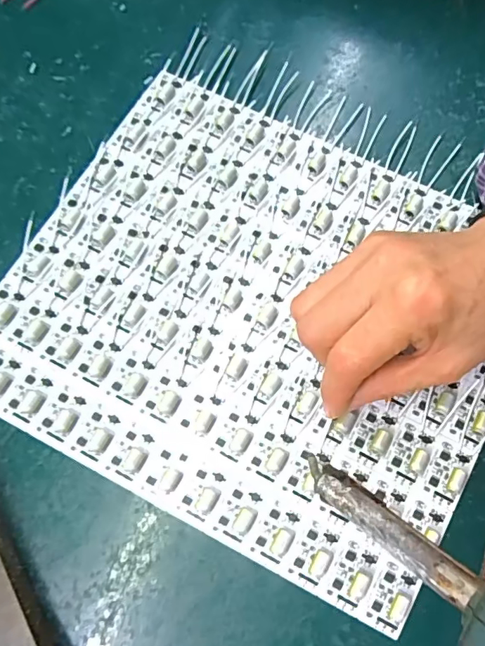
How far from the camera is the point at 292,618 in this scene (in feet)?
0.759

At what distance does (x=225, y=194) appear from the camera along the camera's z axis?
324 mm

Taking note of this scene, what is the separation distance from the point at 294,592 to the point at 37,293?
224 millimetres

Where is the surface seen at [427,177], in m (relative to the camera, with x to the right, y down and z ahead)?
(0.119, -0.091, 0.309)

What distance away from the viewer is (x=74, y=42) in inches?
15.27

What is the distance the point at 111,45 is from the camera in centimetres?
38.5

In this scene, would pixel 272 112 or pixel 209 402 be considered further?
pixel 272 112

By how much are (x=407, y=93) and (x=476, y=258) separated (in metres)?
0.178

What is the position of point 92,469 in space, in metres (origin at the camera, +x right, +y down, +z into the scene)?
(-0.078, 0.081, 0.275)

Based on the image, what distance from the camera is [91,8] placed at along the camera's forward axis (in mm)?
399

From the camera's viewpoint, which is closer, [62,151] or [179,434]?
[179,434]

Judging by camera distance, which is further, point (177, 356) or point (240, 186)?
point (240, 186)

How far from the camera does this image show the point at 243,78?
0.353 m

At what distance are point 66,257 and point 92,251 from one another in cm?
1.6

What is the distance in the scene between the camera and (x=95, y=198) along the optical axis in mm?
337

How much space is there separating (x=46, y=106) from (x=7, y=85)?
3.2 centimetres

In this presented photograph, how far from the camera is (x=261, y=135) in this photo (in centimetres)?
33.5

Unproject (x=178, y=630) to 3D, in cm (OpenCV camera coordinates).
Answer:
(-3.1, 15.4, 23.8)

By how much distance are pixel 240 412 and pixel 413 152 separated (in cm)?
19.9

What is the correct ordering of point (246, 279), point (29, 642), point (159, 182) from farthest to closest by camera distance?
point (159, 182), point (246, 279), point (29, 642)

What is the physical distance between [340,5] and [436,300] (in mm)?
284

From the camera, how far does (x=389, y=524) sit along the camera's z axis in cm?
17.8

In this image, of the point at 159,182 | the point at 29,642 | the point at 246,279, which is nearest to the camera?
the point at 29,642
